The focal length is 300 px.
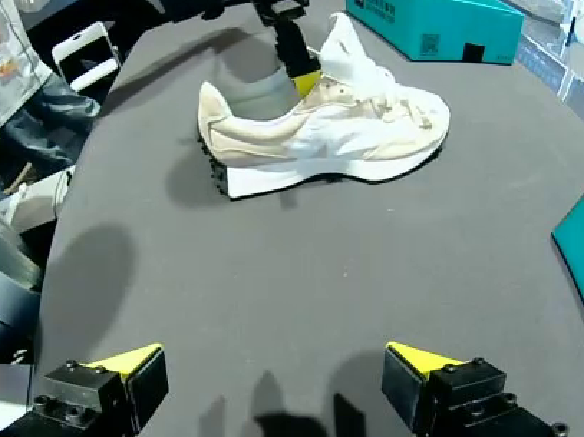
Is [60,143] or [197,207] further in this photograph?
[60,143]

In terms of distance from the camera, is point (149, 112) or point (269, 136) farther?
point (149, 112)

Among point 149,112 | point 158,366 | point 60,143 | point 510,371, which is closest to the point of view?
point 158,366

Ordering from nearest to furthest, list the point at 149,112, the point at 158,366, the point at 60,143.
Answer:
1. the point at 158,366
2. the point at 149,112
3. the point at 60,143

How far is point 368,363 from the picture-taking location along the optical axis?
0.709 feet

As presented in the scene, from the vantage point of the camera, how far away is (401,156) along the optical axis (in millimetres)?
312

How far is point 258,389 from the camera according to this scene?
21.0 cm

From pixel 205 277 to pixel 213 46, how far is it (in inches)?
22.73

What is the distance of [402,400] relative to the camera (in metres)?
0.09

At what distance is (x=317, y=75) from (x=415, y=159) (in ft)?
0.48

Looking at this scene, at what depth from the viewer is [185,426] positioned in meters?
0.19

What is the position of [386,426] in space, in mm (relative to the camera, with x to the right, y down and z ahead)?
(76, 156, 184)

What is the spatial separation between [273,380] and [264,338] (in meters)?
0.04

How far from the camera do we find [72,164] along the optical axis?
3.756 ft

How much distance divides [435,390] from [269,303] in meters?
0.20

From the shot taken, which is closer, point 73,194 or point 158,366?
point 158,366

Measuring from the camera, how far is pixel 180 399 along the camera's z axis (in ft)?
0.68

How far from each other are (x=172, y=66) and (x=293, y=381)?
0.64 m

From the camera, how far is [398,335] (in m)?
0.23

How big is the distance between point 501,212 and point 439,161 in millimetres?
98

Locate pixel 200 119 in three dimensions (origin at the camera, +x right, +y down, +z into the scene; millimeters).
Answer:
(-87, -97, 273)

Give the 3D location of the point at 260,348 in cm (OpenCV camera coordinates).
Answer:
(-2.5, 10.6, 23.0)

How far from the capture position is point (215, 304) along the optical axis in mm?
256
